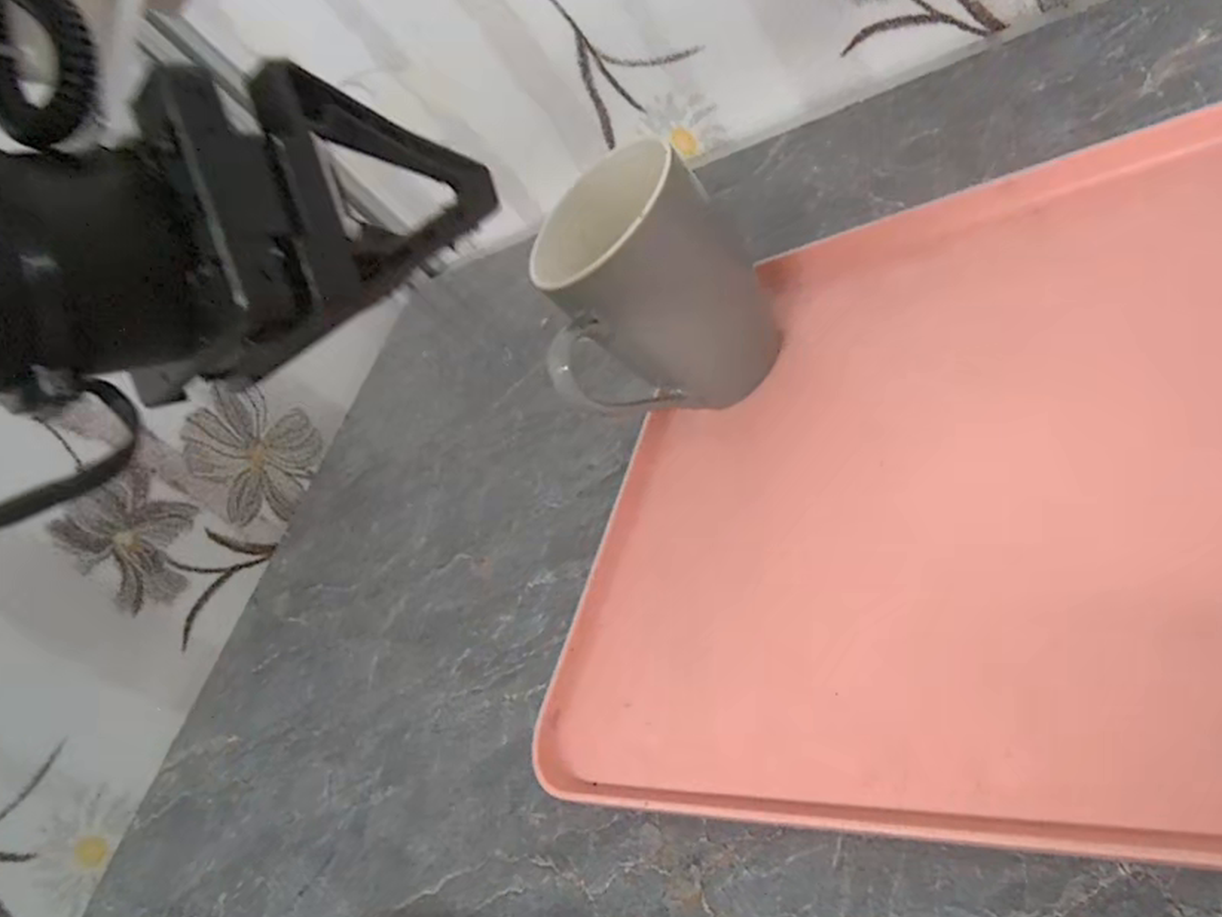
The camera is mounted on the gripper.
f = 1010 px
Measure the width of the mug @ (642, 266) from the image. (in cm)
9.6 centimeters.

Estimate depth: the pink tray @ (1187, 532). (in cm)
31.1 centimeters.

